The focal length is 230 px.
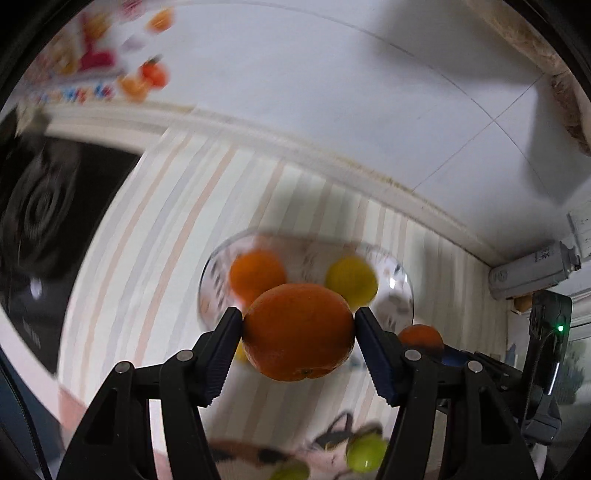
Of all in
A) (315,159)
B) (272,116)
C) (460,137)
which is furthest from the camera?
(315,159)

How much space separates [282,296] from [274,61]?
0.828 feet

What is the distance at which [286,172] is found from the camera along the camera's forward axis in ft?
1.093

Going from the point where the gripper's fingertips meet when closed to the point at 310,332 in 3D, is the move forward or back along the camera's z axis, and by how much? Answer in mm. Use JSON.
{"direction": "back", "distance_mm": 32}

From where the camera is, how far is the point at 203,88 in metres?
0.241

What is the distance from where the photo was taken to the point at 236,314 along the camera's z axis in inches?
4.42

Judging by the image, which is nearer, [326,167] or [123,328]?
[123,328]

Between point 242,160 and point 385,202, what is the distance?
24.3cm

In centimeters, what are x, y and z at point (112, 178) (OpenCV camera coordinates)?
(-30.1, -11.9, 26.4)

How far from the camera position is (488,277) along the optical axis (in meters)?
0.381

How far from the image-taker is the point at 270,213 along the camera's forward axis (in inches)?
12.13

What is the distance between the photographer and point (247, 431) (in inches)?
8.45

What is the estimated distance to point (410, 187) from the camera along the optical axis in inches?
12.68

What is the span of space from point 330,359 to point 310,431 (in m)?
0.227

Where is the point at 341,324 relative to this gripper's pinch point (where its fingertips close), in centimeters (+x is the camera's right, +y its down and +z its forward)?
(2.1, 0.1, -2.6)

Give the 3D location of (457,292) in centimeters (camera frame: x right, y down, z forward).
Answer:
(30.5, 8.0, 34.7)

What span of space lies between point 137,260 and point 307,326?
262mm

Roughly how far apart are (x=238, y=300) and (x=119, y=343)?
18.4cm

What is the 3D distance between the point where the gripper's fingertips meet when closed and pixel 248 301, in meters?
0.107

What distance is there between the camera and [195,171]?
301 mm

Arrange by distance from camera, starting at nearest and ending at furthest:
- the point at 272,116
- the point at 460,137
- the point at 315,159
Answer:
the point at 460,137 < the point at 272,116 < the point at 315,159

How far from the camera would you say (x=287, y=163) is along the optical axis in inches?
13.32

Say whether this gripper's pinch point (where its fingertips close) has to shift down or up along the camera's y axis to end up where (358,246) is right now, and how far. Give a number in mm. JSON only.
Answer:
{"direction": "up", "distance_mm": 41}

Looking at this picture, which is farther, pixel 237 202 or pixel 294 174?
pixel 294 174

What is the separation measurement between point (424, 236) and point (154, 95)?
1.739ft

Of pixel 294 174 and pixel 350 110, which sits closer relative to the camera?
pixel 350 110

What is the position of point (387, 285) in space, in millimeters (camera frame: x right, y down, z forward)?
(128, 49, 301)
